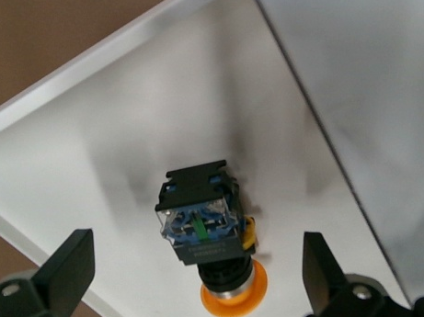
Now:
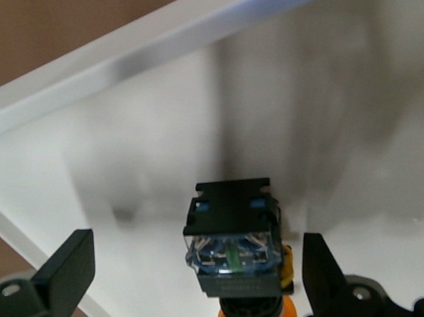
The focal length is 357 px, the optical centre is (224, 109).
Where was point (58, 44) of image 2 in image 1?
[43, 72]
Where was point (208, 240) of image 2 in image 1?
[176, 213]
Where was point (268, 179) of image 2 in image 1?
[224, 161]
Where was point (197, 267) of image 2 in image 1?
[172, 239]
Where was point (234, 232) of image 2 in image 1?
[195, 202]
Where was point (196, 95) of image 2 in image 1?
[154, 96]
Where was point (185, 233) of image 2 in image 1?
[156, 209]
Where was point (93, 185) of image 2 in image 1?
[80, 183]
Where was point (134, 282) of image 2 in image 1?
[127, 271]
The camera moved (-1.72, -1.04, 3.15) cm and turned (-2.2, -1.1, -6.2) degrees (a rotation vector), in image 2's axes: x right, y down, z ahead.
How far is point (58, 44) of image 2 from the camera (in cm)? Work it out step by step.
In image 1: (43, 72)
Lens distortion: small
With the camera's turn undone = (43, 72) rotated by (2.2, 1.1, 6.2) degrees = (56, 40)
Shift in y = 40 − 44 = -4 px, too small to triangulate
Depth ≈ 34.9 cm
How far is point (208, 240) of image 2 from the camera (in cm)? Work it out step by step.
In image 1: (176, 213)
Lens distortion: small
With the camera's turn undone = (176, 213) rotated by (2.2, 1.1, 6.2) degrees = (173, 193)
Shift in y = 193 − 240 = -47 px
Pixels from centre = 193 − 109 = 84 px
Depth = (focal length × move down − pixels from centre × move ahead) ÷ shift = (357 × (-1.04) − 84 × 3.15) ÷ (-47) = (-371.28 − 264.6) ÷ (-47) = -635.88 ÷ (-47) = 13.5 cm
